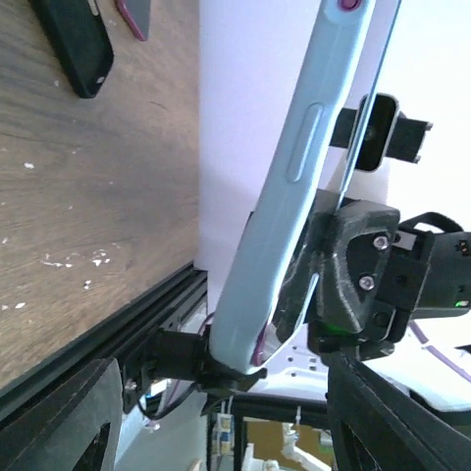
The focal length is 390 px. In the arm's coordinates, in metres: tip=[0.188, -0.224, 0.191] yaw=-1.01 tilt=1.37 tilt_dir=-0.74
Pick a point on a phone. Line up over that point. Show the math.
Phone: pixel (73, 24)
Where the gripper would land: left of the picture
Error right in the picture: about 0.228 m
Error up in the picture: about 0.177 m
Picture right, in the arm's axes = (cos(yaw), sin(yaw)) = (cos(-1.01), sin(-1.01)) = (0.532, -0.847)
Picture up, in the arm's axes = (-sin(yaw), cos(yaw)) = (0.847, 0.532)
Move = error right * picture right + error up * picture up = 0.228 * (0.532, -0.847) + 0.177 * (0.847, 0.532) = (0.271, -0.099) m
Target = tip + move = (0.188, -0.224) + (0.271, -0.099) = (0.459, -0.323) m
Distance to move = sqrt(0.271^2 + (-0.099)^2) = 0.289 m
Already lined up (within 0.02 m)? 0.289 >= 0.02, so no
